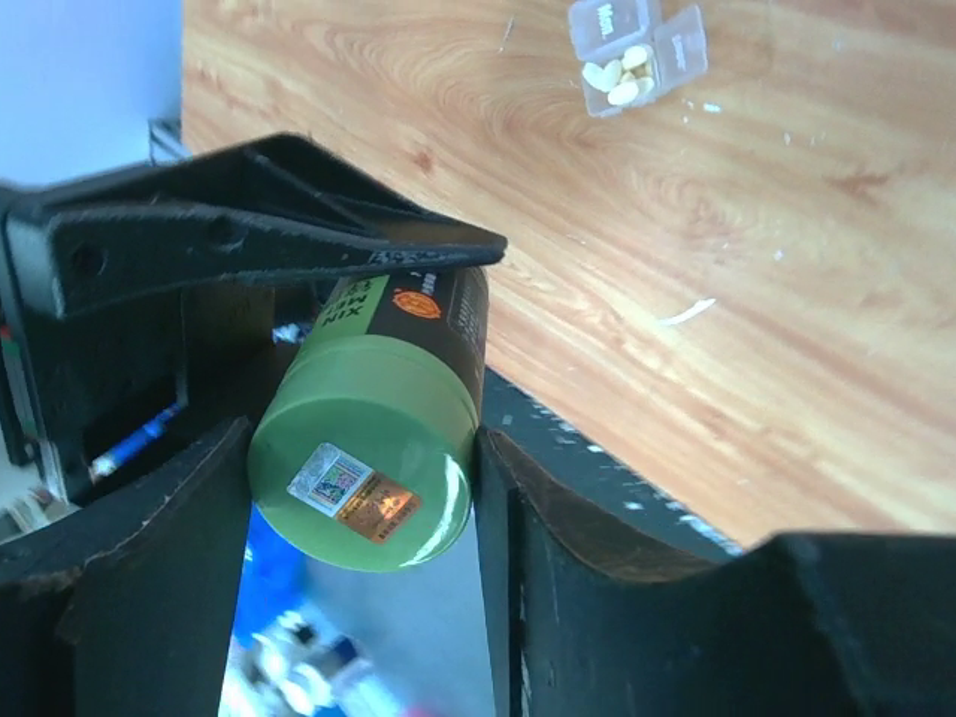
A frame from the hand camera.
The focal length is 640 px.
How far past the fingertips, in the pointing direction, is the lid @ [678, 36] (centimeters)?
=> Looks like 20.9 cm.
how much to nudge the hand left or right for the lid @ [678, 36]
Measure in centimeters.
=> For the lid @ [678, 36]: 13.4 cm to the right.
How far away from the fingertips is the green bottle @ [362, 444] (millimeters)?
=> Close to 21 mm.
